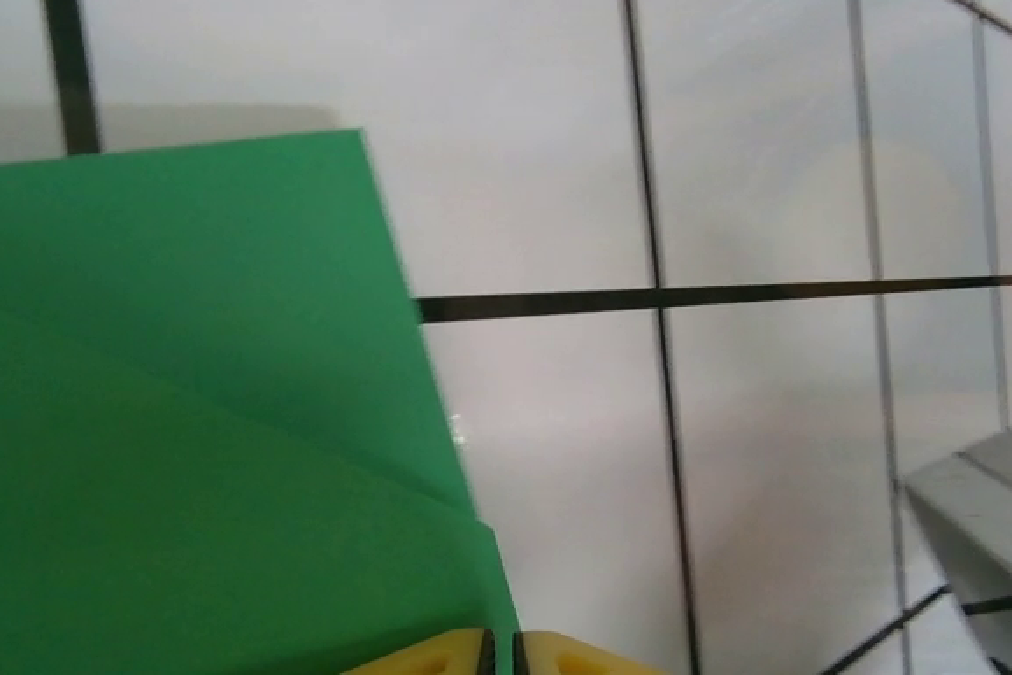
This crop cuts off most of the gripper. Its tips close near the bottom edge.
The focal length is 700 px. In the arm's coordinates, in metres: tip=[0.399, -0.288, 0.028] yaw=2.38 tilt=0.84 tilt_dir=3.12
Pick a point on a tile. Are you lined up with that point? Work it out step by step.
Tile: pixel (484, 93)
Where the gripper would land, going straight down: (497, 658)
Gap right in the picture ≈ 0.007 m
Gap up in the picture ≈ 0.088 m
Picture right, in the arm's axes = (cos(yaw), sin(yaw)) = (cos(2.38), sin(2.38)) = (-0.724, 0.690)
Picture up, in the arm's axes = (-sin(yaw), cos(yaw)) = (-0.690, -0.724)
Move = gap right × picture right + gap up × picture up = 0.007 × (-0.724, 0.690) + 0.088 × (-0.690, -0.724) = (-0.066, -0.059) m
Goal = tip + move = (0.399, -0.288) + (-0.066, -0.059) = (0.333, -0.347) m
Distance to move = √((-0.066)² + (-0.059)²) = 0.089 m
Lined up (within 0.02 m)? 0.089 ≥ 0.02, so no
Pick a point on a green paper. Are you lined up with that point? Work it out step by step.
Green paper: pixel (160, 563)
Where the gripper would land, going straight down: (497, 658)
Gap right in the picture ≈ -0.042 m
Gap up in the picture ≈ 0.017 m
Picture right, in the arm's axes = (cos(yaw), sin(yaw)) = (cos(2.38), sin(2.38)) = (-0.724, 0.690)
Picture up, in the arm's axes = (-sin(yaw), cos(yaw)) = (-0.690, -0.724)
Move = gap right × picture right + gap up × picture up = -0.042 × (-0.724, 0.690) + 0.017 × (-0.690, -0.724) = (0.019, -0.041) m
Goal = tip + move = (0.399, -0.288) + (0.019, -0.041) = (0.418, -0.329) m
Distance to move = √(0.019² + (-0.041)²) = 0.045 m
Lined up (within 0.02 m)? 0.045 ≥ 0.02, so no
